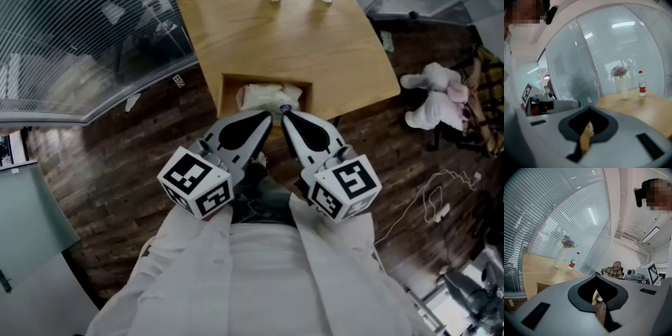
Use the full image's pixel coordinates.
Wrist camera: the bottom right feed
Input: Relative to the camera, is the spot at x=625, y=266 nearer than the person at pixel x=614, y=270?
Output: No
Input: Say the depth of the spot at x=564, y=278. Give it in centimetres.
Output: 37.2 cm, roughly.
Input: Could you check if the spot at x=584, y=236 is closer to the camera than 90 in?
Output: Yes
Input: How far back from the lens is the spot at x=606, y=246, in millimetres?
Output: It's about 2692 mm away.
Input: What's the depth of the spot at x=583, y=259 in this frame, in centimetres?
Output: About 125.5 cm.
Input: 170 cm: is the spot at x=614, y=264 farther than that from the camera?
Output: No
